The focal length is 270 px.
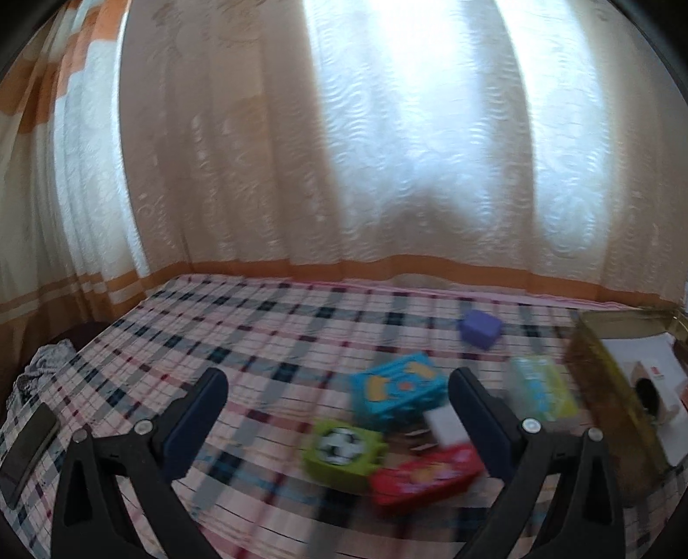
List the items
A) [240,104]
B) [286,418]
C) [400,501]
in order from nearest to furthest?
1. [400,501]
2. [286,418]
3. [240,104]

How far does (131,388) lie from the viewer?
0.644 ft

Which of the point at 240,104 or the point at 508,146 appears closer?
the point at 508,146

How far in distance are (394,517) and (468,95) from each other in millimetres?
395

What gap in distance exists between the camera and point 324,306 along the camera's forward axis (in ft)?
1.101

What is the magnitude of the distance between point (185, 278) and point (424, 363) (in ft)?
1.476

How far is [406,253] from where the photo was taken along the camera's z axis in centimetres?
37.7

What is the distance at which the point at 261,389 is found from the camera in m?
0.209

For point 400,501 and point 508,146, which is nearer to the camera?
point 400,501

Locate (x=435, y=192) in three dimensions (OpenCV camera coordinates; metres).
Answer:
(0.122, -0.117, 0.328)

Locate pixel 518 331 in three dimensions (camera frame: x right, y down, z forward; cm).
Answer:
(19.9, 5.6, 25.2)

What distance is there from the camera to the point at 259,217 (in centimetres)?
38.3

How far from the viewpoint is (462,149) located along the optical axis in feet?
0.907

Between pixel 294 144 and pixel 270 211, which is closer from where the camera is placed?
pixel 294 144

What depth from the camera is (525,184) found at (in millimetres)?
253

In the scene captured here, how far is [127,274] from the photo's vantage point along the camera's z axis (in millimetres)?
495

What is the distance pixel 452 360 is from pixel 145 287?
0.600 m

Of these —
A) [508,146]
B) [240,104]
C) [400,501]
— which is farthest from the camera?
[240,104]

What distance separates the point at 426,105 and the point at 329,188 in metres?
0.174

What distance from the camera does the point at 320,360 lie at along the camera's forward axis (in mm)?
244

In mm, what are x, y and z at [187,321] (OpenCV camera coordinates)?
(-213, 55, 316)

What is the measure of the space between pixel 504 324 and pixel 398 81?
331 mm

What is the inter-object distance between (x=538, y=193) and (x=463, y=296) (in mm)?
174
